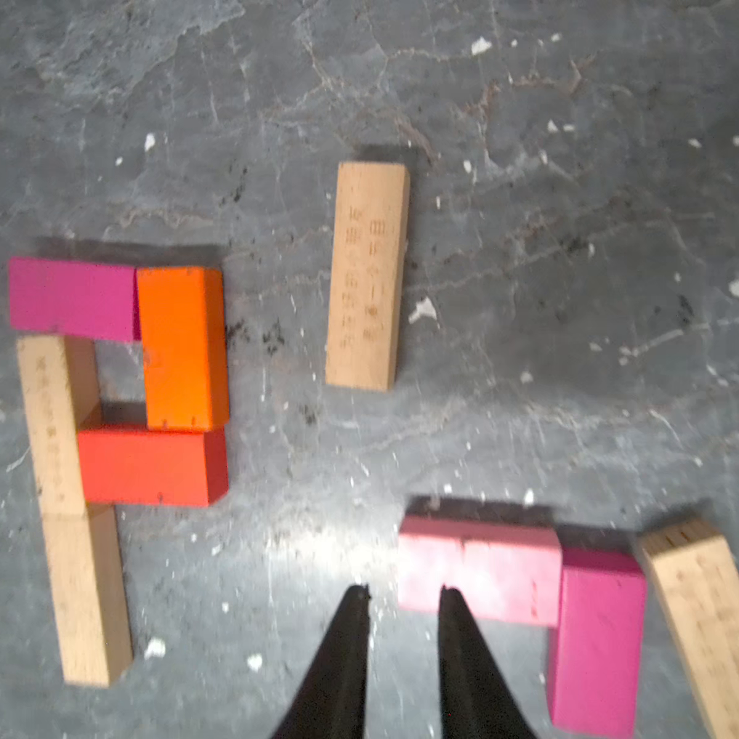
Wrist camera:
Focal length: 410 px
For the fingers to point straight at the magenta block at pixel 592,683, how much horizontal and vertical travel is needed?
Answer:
2.6 in to the right, 3.0 in down
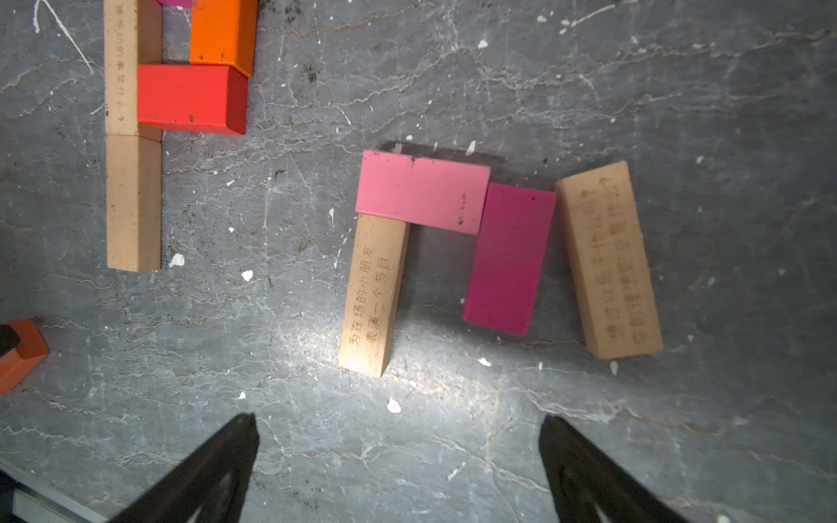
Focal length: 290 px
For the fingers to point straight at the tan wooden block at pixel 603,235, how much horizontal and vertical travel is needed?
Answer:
3.3 in to the right, 1.7 in up
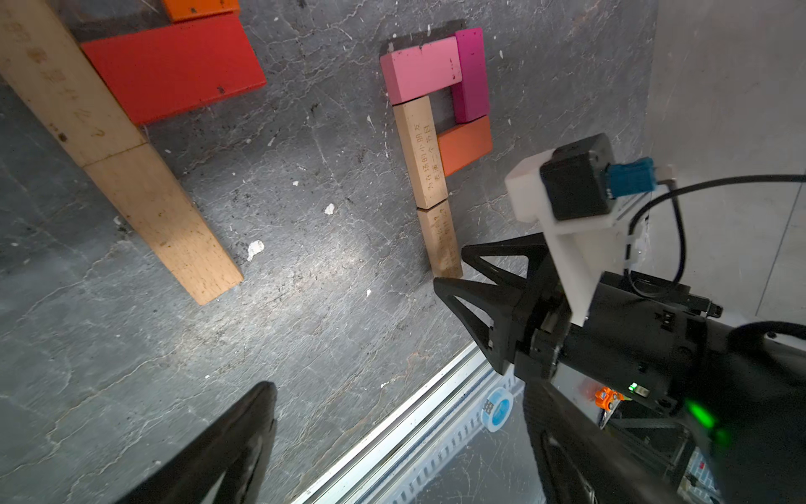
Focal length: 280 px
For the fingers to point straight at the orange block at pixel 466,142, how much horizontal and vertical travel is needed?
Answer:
2.1 in to the right, 2.0 in up
